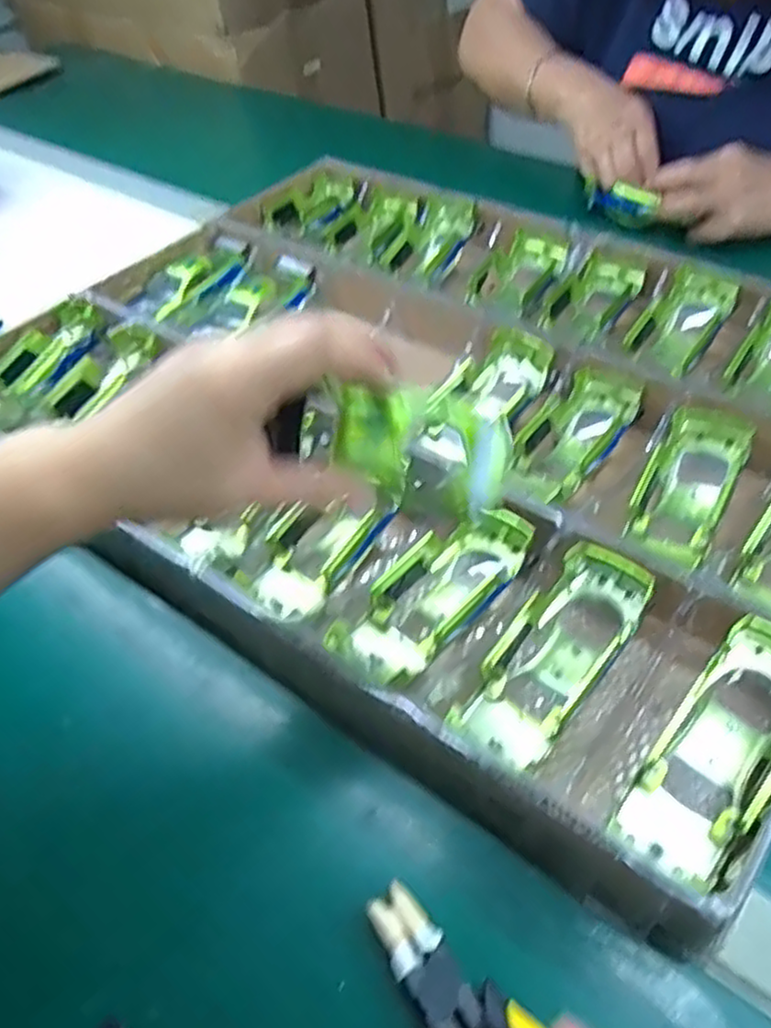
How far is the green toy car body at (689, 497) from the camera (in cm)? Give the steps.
Endpoints: (719, 410), (655, 553)
True size ≈ 10.0 cm
Size in the image = sqrt((719 - 655)^2 + (553 - 410)^2) = 157 px
Focal length ≈ 710 px
Depth = focal length * true size / size in the image = 710 * 10.0 / 157 = 45.2 cm
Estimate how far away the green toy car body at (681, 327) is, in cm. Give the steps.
Endpoints: (715, 273), (649, 363)
True size ≈ 8.7 cm
Size in the image = sqrt((715 - 649)^2 + (363 - 273)^2) = 112 px
Depth = focal length * true size / size in the image = 710 * 8.7 / 112 = 55.2 cm
